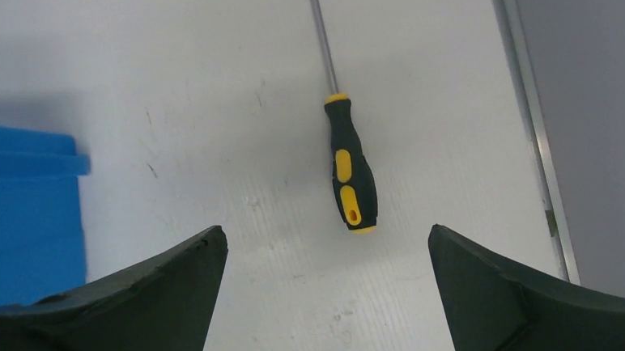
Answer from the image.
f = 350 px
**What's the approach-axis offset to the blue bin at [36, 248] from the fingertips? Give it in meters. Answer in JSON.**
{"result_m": 0.032}

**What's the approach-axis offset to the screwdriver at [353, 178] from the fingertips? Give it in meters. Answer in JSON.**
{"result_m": 0.080}

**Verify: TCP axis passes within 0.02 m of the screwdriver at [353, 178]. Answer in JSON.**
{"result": false}

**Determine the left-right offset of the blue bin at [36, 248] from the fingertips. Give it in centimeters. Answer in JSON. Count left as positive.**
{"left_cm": 19.2}

